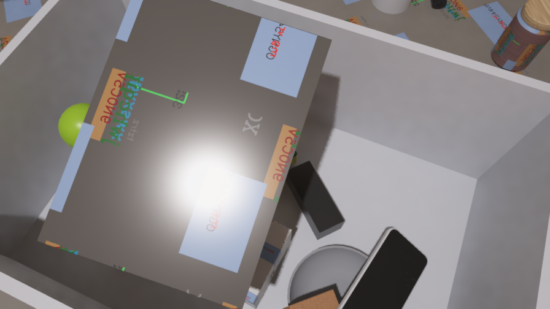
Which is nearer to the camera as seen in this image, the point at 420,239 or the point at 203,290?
the point at 203,290

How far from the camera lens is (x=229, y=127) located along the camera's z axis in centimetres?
39.3

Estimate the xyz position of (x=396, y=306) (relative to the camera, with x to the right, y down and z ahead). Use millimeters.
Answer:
(148, 185, 500)

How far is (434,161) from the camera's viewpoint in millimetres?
629

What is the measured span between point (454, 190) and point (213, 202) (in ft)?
1.306

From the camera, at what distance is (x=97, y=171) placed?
1.274ft

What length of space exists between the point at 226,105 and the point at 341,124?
0.965 ft

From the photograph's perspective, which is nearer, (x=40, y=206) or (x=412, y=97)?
(x=412, y=97)

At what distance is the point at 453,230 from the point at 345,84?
260 millimetres

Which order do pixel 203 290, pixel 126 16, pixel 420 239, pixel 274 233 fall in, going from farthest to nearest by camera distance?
pixel 420 239
pixel 274 233
pixel 126 16
pixel 203 290

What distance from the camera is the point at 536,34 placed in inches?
24.91

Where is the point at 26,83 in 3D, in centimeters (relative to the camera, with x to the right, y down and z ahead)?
(-30.0, -8.6, 49.8)

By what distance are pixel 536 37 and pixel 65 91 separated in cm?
70.0

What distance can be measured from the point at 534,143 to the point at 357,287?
26.0cm

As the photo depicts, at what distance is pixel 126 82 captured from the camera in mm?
397

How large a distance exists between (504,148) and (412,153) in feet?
0.429

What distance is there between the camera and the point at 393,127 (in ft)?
1.962

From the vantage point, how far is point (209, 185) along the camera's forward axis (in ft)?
1.270

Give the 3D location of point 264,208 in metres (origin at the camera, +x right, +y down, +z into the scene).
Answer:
(-0.009, 0.051, 0.385)

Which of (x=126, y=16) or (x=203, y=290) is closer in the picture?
(x=203, y=290)

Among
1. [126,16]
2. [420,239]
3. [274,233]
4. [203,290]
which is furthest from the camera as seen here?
[420,239]

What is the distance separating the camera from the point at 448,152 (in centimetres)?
59.5

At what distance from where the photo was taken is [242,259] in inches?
14.98
